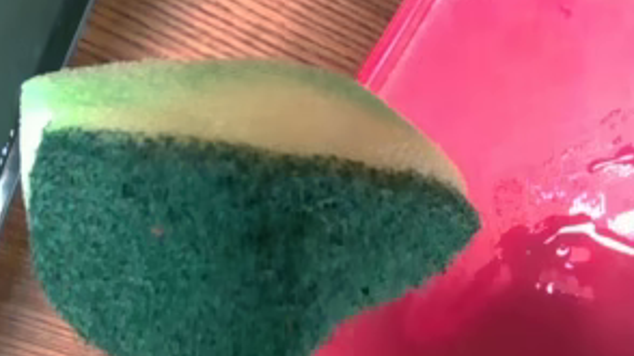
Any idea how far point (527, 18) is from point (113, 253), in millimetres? 175 millimetres
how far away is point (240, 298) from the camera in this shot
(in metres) 0.069 metres
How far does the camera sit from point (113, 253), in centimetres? 6.7 centimetres
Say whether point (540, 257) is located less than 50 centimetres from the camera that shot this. yes
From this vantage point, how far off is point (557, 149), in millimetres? 233 millimetres
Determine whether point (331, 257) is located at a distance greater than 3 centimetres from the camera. yes
